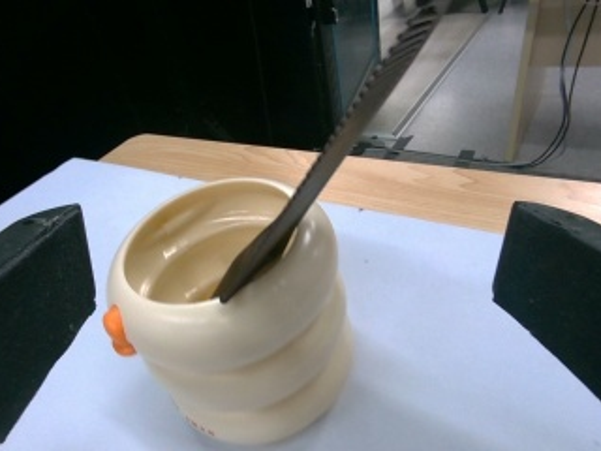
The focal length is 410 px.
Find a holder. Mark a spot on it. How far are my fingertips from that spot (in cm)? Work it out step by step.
Where the fingertips would meet: pixel (296, 248), depth ≈ 11.2 cm
Holder: pixel (233, 318), depth ≈ 14.4 cm
Forward = object depth - fingertip depth = 14.4 - 11.2 = 3.2 cm
Right of the fingertips ≈ -2.0 cm
Down from the fingertips ≈ 2.7 cm
Straight-line distance = √(forward² + right² + down²) = √(3.2² + (-2.0)² + 2.7²) = 4.6 cm
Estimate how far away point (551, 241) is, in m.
0.078
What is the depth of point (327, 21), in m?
1.344
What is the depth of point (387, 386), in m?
0.209
